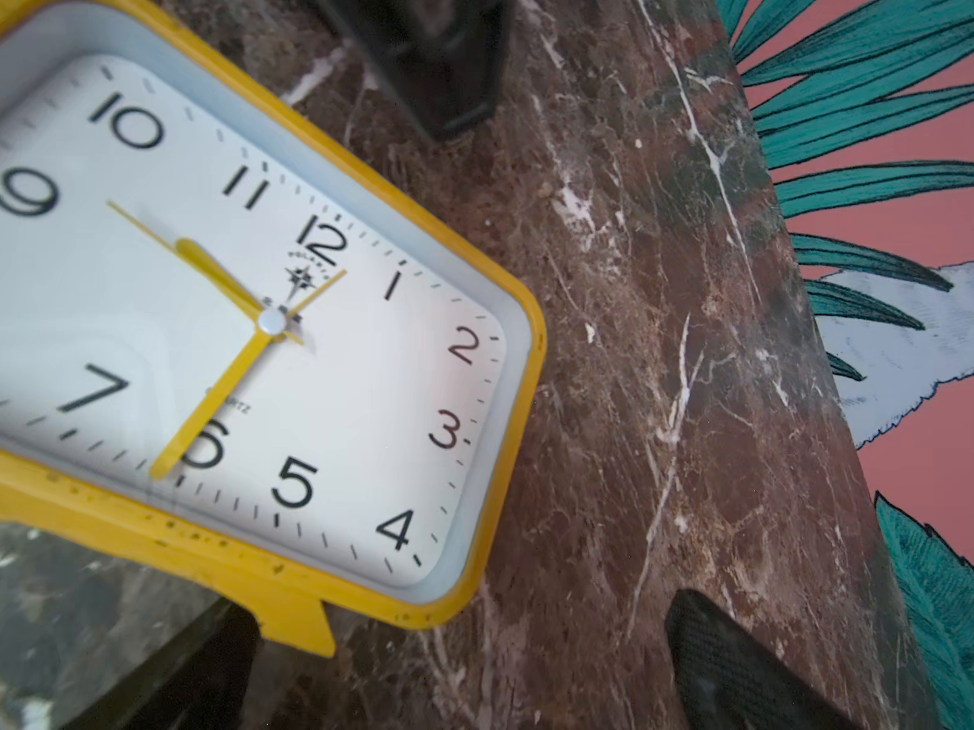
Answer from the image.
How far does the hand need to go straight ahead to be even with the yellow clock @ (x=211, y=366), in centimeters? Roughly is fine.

4 cm

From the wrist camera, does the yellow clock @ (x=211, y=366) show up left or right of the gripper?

left

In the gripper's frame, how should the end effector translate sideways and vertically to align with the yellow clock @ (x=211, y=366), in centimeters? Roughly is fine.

left 7 cm and up 4 cm

